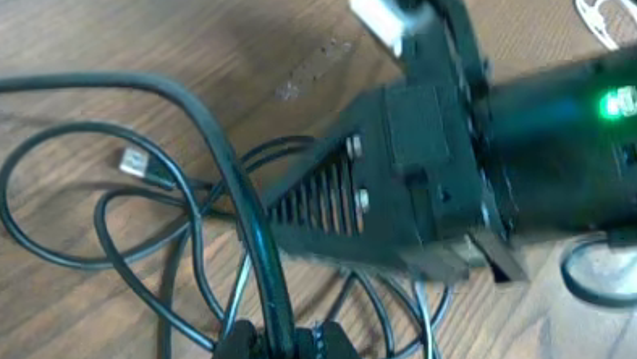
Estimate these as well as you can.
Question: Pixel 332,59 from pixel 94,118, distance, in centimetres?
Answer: 17.9 cm.

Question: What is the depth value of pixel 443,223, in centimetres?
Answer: 14.2 cm.

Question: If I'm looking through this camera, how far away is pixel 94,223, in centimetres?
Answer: 26.5 cm.

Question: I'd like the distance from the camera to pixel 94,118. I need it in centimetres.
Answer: 29.6 cm.

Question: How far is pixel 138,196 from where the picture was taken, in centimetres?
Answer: 28.3 cm.

